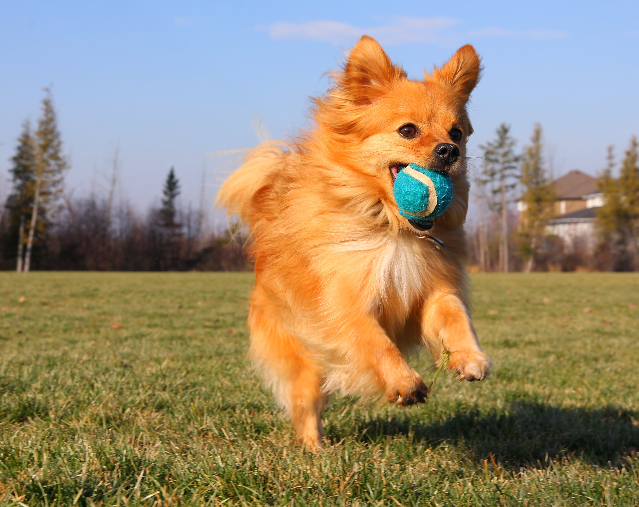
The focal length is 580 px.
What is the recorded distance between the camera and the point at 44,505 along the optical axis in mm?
2295

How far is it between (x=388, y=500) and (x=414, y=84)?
7.81 feet

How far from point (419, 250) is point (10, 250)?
4471 cm

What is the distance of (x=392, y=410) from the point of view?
171 inches

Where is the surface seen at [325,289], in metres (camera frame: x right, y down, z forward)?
(0.04, 0.20, 3.32)

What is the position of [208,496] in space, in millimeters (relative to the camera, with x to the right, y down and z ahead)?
(-481, 1047, 2510)

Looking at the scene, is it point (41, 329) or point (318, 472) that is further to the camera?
point (41, 329)

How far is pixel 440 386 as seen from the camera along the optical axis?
5.18 meters

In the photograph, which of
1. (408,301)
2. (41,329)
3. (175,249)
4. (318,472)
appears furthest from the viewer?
(175,249)

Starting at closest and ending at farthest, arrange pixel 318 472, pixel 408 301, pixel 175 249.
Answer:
pixel 318 472 < pixel 408 301 < pixel 175 249

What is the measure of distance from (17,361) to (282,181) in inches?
137

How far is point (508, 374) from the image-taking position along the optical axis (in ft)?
19.0

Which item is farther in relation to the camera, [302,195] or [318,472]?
[302,195]

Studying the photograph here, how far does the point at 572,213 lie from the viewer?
2638 inches

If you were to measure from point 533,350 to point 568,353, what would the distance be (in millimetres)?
434

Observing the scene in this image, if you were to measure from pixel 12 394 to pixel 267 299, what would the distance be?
77.3 inches

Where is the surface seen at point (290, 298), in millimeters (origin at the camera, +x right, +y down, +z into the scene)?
(-181, 279, 3607)

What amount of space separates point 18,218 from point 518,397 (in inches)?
1741

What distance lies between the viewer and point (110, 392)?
14.0ft

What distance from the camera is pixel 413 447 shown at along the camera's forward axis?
347 cm

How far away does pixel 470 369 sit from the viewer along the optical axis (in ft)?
9.02

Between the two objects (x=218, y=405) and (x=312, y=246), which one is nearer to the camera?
(x=312, y=246)

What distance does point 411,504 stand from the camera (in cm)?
247
